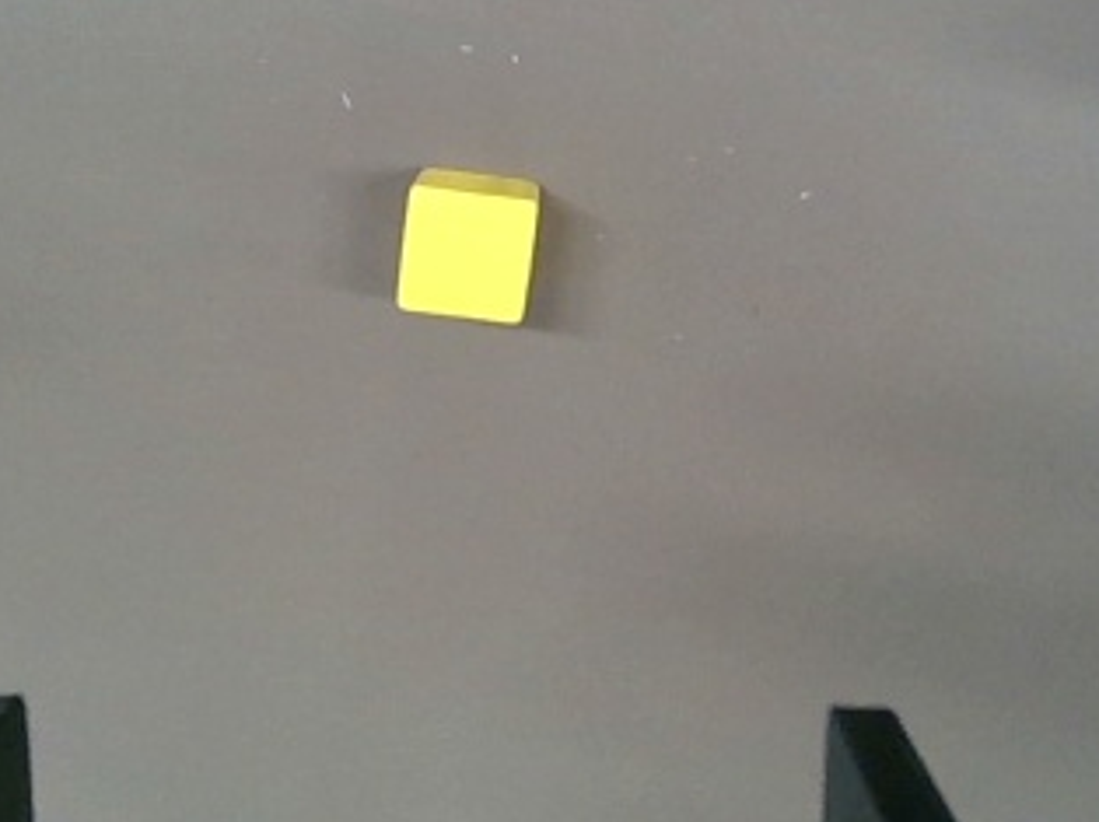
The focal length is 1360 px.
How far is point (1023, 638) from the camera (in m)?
0.59
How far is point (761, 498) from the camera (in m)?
0.59
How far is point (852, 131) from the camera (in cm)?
55.4
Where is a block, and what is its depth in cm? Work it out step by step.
Location: (470, 250)
Edge pixels: (399, 237), (538, 255)
Size in the image = √((538 - 399)² + (255 - 237)²) = 140 px
True size ≈ 5.4 cm
Distance from the camera = focal length · true size / size in the image = 1360 · 5.4 / 140 = 52.5 cm
